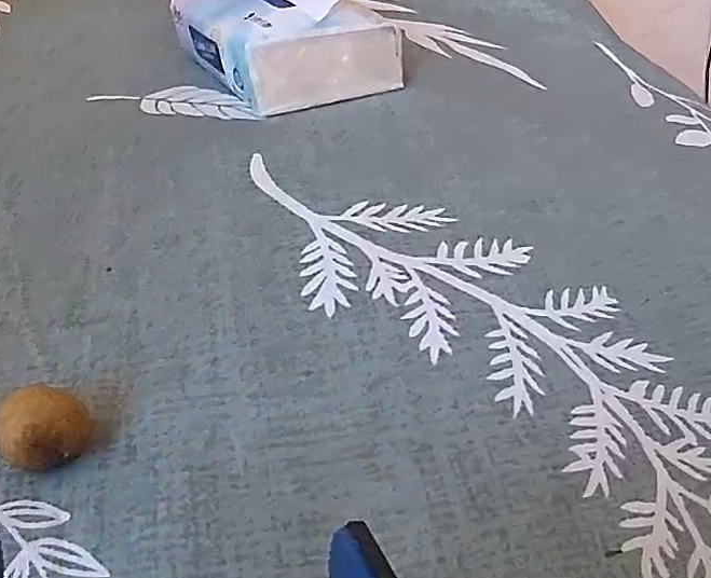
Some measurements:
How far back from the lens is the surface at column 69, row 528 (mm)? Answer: 159 mm
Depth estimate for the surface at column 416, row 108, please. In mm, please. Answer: 350 mm
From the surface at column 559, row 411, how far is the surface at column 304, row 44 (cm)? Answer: 21.9 cm
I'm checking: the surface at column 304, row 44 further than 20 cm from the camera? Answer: Yes
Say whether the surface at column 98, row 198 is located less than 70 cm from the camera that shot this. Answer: Yes
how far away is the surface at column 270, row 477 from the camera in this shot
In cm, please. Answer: 17.9 cm
